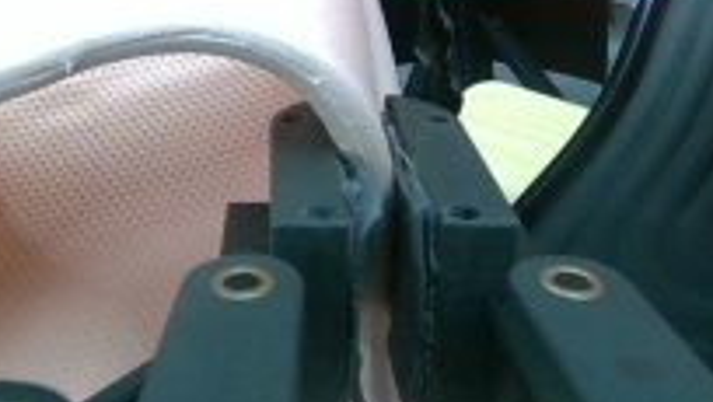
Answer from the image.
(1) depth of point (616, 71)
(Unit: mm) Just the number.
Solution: 401
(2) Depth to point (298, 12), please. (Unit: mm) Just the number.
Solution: 94
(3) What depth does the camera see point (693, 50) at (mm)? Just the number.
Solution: 385
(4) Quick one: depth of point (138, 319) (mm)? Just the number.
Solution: 165
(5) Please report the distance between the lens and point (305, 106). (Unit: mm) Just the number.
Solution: 108
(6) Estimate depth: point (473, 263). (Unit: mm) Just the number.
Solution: 79
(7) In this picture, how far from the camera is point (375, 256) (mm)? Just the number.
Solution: 93
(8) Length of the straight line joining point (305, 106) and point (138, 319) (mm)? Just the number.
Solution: 80
